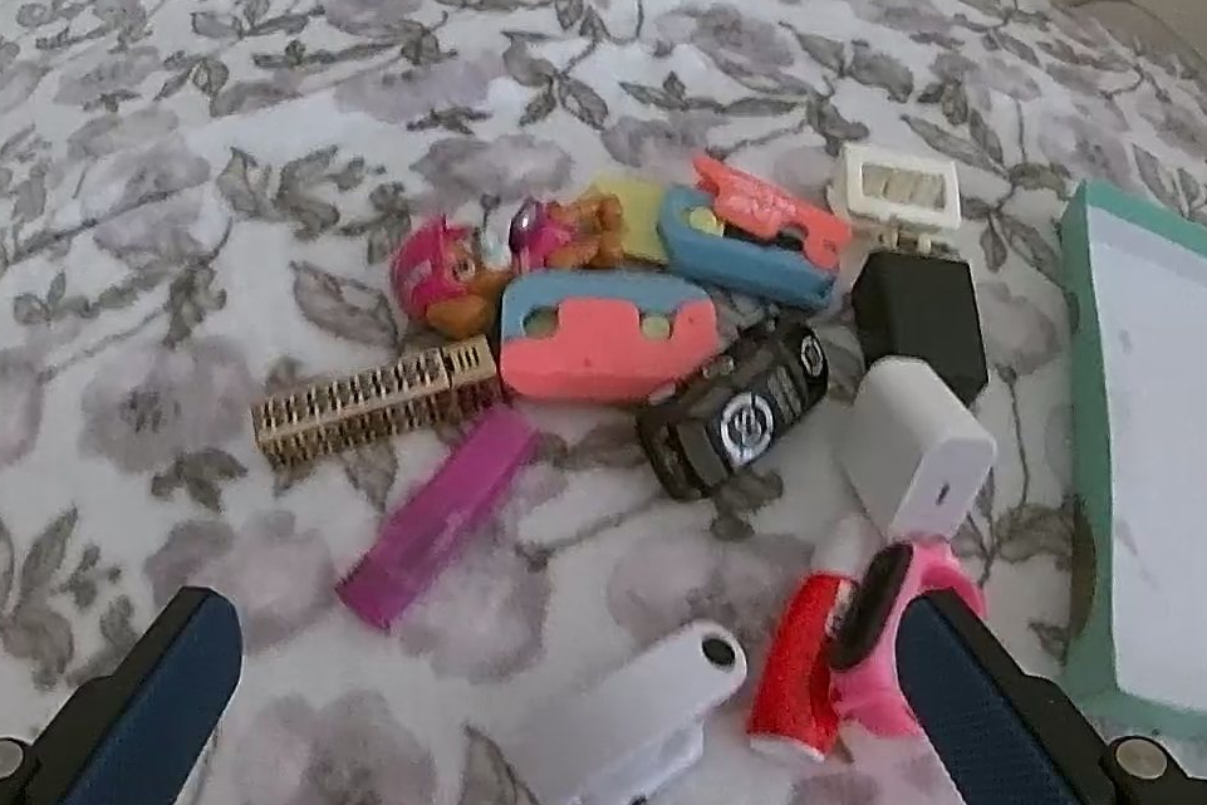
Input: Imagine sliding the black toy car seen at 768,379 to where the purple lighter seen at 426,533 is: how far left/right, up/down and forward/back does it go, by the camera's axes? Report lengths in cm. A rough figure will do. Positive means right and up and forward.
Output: [-10, -5, +0]
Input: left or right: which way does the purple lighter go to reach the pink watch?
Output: right
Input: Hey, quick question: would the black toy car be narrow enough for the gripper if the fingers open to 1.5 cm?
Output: Nope.
